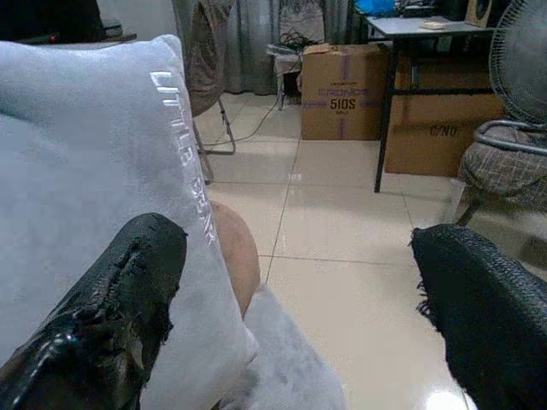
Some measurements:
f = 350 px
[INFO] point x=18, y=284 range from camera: 0.22 m
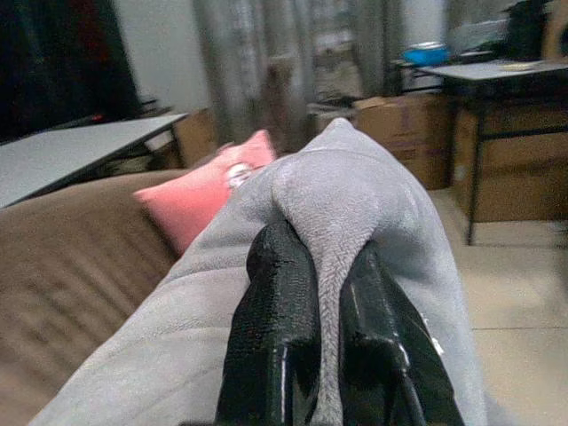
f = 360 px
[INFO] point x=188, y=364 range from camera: 0.09 m
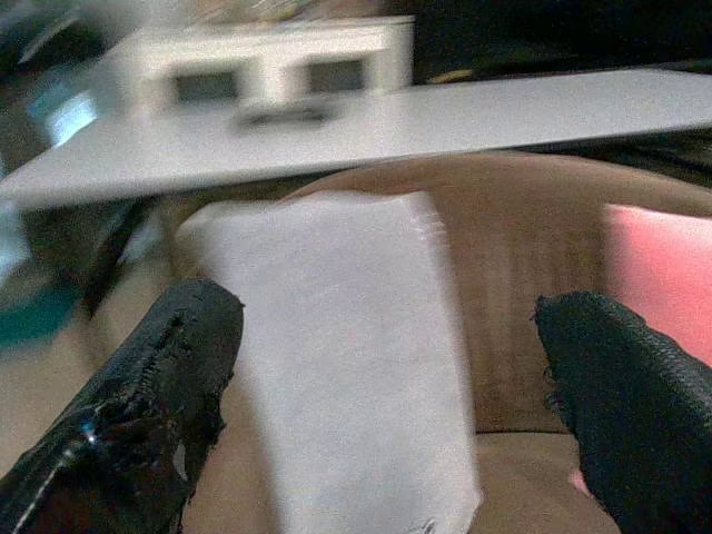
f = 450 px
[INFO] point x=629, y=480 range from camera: 0.07 m
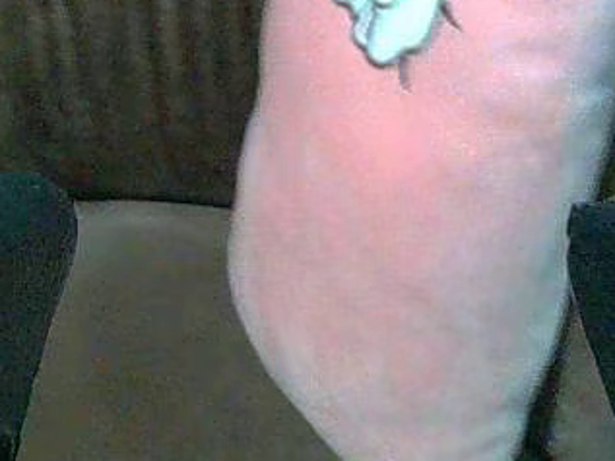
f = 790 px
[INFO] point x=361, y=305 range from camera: 0.44 m
